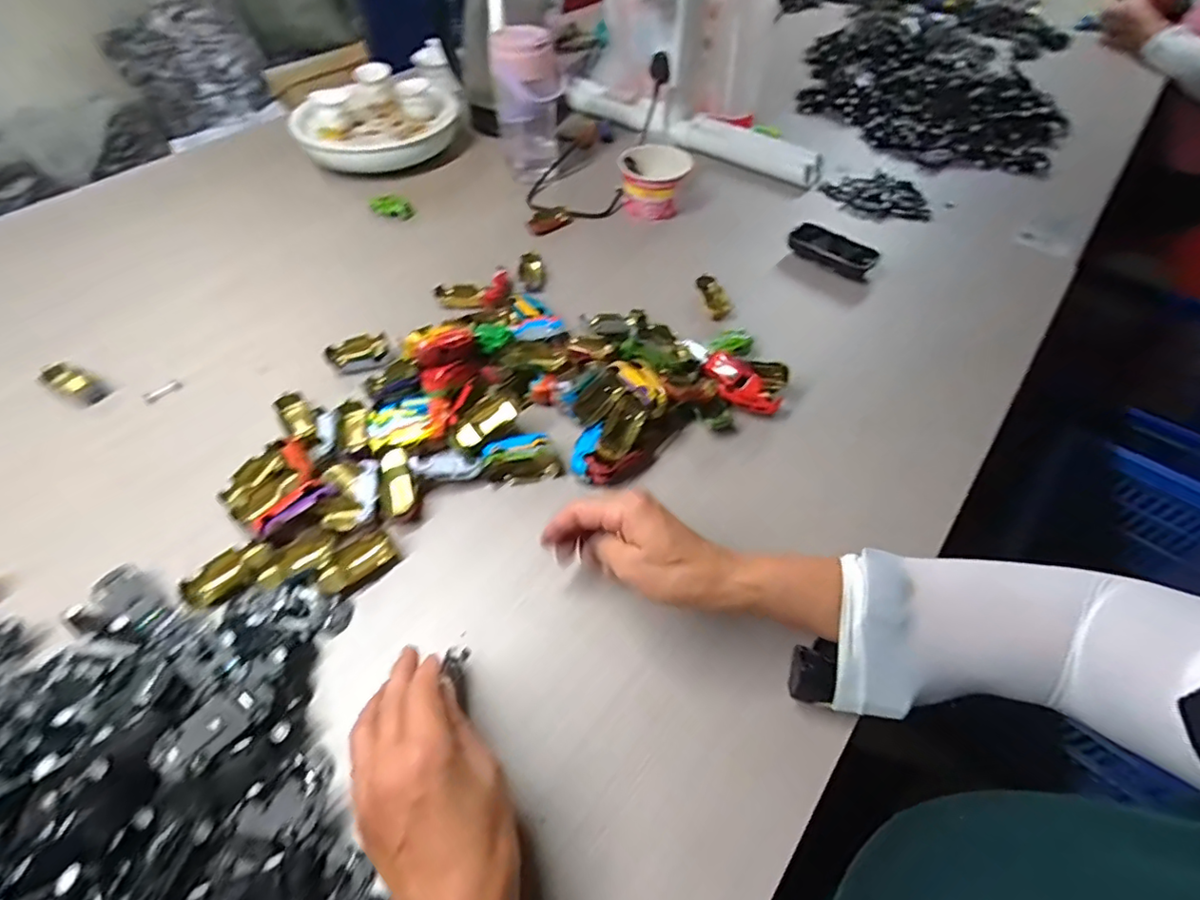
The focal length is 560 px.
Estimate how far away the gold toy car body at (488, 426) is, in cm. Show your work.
Edge pixels: (452, 448), (512, 397)
Real span ~ 7.2 cm
Span in the image = sqrt((512 - 452)**2 + (448 - 397)**2) = 79 px
Distance from the camera = focal length * real span / span in the image = 560 * 7.2 / 79 = 51.0 cm
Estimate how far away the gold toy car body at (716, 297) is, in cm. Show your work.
Edge pixels: (704, 274), (725, 319)
Real span ~ 5.8 cm
Span in the image = sqrt((725 - 704)**2 + (319 - 274)**2) = 50 px
Distance from the camera = focal length * real span / span in the image = 560 * 5.8 / 50 = 65.0 cm
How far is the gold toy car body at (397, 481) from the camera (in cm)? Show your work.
Edge pixels: (392, 448), (405, 522)
Real span ~ 6.5 cm
Span in the image = sqrt((405 - 392)**2 + (522 - 448)**2) = 75 px
Distance from the camera = focal length * real span / span in the image = 560 * 6.5 / 75 = 48.5 cm
